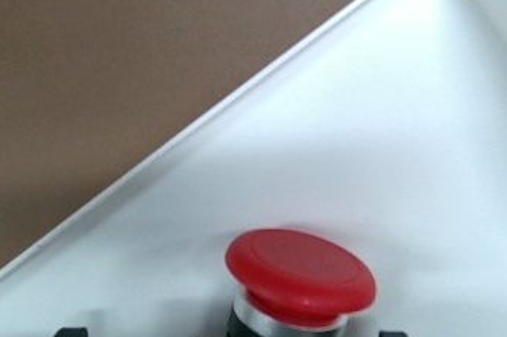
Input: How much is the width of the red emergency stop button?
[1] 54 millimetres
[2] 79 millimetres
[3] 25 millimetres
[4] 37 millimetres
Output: 4
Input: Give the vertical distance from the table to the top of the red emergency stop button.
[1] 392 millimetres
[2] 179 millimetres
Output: 2
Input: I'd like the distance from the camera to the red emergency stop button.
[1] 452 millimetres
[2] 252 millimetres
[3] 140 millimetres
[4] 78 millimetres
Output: 3
